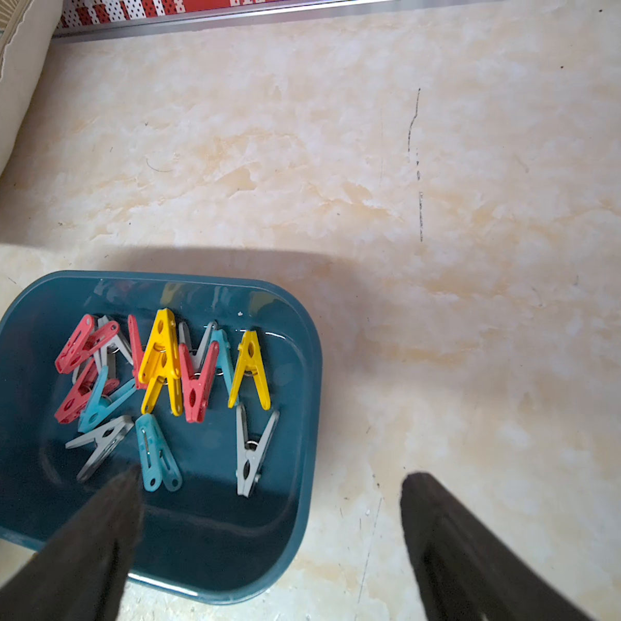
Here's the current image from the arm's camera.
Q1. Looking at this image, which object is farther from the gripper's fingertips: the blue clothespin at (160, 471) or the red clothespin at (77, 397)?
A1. The red clothespin

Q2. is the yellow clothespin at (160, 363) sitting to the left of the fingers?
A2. Yep

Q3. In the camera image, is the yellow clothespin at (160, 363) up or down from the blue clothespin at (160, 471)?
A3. Up

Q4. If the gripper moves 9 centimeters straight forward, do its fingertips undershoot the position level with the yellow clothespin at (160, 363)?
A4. Yep

